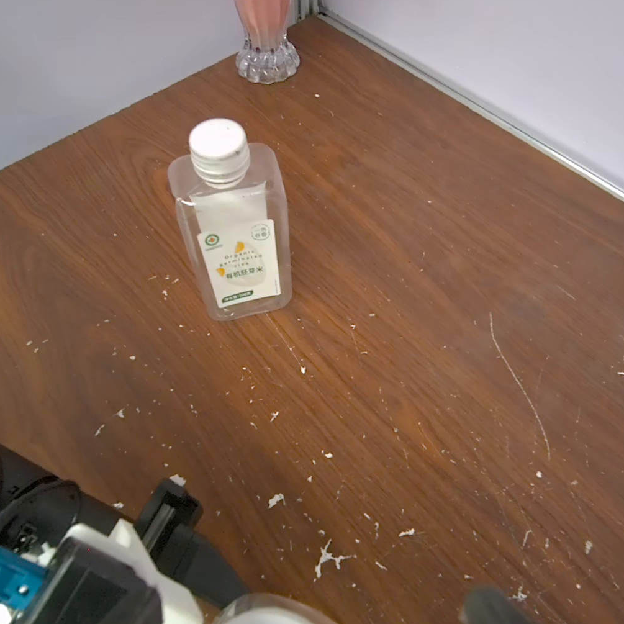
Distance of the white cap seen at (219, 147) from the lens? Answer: 28.4 cm.
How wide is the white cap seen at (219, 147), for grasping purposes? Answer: 3.9 cm.
